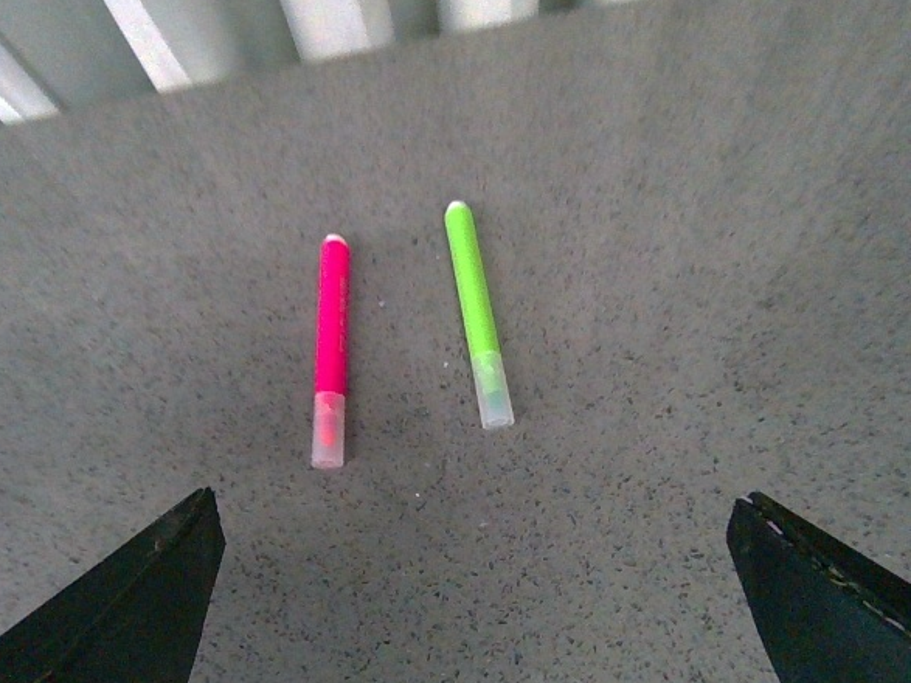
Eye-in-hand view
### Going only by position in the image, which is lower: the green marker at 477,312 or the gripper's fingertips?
the gripper's fingertips

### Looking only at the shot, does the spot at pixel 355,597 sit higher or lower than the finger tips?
lower

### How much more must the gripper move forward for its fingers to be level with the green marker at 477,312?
8 inches

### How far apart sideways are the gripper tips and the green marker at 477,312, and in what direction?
right by 1 inch

